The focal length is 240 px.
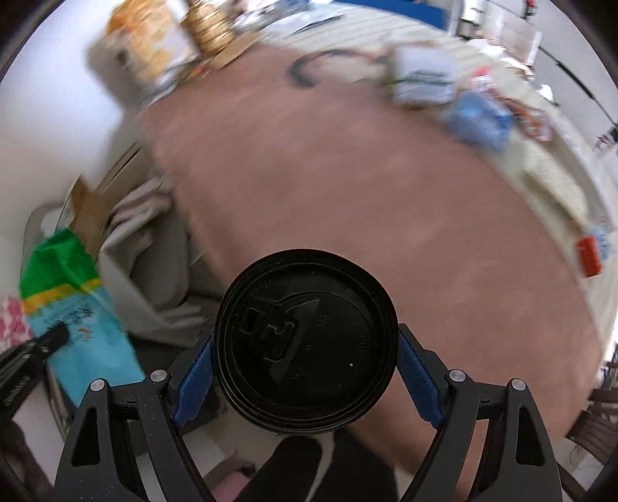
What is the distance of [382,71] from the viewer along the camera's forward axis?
0.803 feet

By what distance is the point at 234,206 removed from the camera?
22.5cm

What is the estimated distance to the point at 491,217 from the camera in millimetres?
182

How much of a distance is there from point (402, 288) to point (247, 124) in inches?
9.90

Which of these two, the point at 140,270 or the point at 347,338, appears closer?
the point at 347,338

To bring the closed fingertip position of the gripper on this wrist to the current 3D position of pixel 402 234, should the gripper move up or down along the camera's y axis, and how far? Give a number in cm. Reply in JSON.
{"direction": "up", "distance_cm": 6.0}

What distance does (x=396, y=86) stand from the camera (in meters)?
0.208

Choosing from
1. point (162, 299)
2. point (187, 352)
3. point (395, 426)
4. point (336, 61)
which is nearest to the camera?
point (187, 352)

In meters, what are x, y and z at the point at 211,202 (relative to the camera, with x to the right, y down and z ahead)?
(-0.103, -0.062, 0.231)

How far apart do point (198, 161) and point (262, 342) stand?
245mm

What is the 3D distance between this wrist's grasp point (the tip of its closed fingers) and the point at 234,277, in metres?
0.108

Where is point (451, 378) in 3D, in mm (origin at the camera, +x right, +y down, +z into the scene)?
(52, 42, 67)

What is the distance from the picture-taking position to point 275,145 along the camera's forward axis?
0.235m

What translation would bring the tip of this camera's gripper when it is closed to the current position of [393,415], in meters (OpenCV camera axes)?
(0.071, 0.094, 0.033)

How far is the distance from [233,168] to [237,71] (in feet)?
0.744

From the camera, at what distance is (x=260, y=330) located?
0.330 ft

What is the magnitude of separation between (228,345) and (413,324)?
145 mm

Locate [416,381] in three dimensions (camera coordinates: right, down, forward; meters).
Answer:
(0.043, 0.047, 0.078)

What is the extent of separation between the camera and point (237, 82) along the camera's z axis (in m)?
0.280

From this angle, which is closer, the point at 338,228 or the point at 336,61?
the point at 338,228

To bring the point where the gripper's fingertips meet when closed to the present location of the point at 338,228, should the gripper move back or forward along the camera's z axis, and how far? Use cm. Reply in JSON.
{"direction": "forward", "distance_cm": 7.4}

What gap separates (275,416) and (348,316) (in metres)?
0.058

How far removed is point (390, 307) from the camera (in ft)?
0.333

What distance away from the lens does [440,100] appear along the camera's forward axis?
0.207m

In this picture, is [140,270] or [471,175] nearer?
[471,175]

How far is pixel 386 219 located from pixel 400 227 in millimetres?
15

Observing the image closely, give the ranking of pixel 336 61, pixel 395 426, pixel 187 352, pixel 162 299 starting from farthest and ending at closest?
pixel 162 299 → pixel 336 61 → pixel 395 426 → pixel 187 352
